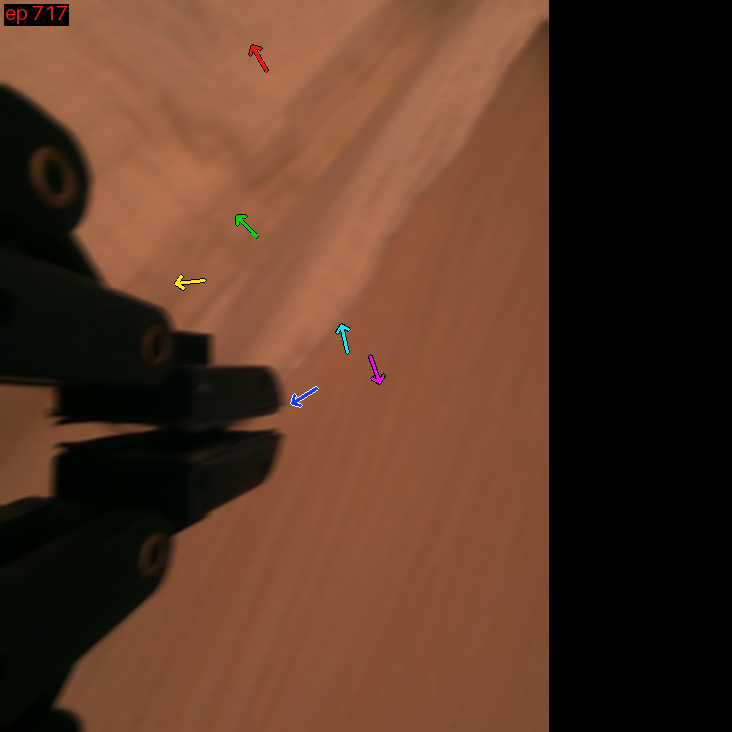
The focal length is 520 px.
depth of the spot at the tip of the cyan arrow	21 centimetres
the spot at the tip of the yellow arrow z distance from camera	17 centimetres
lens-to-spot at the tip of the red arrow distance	20 centimetres
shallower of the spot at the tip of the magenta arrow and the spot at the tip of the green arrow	The spot at the tip of the green arrow
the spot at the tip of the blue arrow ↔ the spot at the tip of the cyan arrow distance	4 centimetres
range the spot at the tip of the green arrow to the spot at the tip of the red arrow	7 centimetres
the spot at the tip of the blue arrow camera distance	19 centimetres
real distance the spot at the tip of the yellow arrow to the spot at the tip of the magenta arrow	10 centimetres
